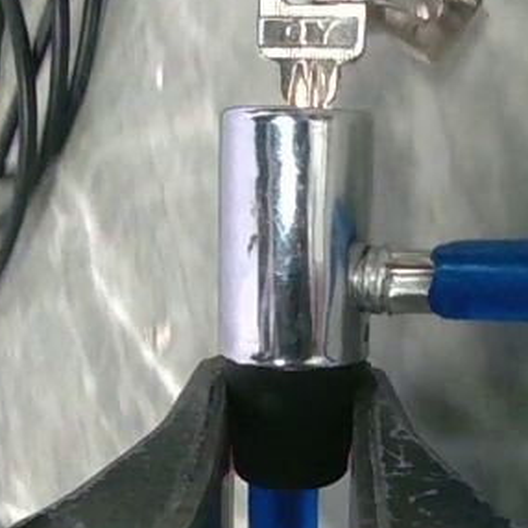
Prompt: With the gripper opened to 1 cm, will the chrome cylinder seen at (x=294, y=152) fit between the fingers? Yes or no?
Response: no

Prompt: What is the length of the chrome cylinder seen at (x=294, y=152) at its widest or tallest, whichever is longer (centimetres)? Just the number.
Response: 3.9

Prompt: How far back from the lens is the silver key seen at (x=311, y=34) (centimetres)? Just the number.
Response: 12.6

